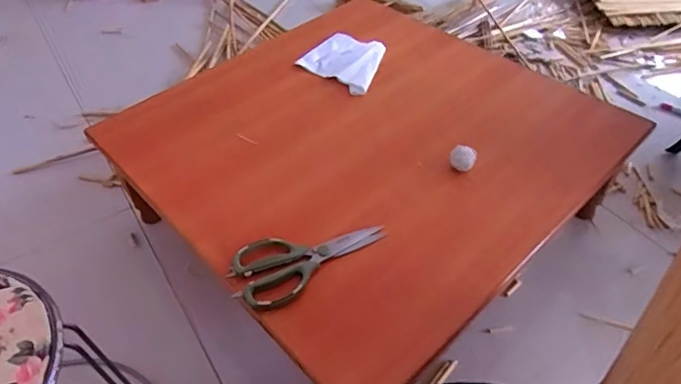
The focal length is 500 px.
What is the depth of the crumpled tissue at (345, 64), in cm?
100.2
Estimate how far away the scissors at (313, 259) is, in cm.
67.8
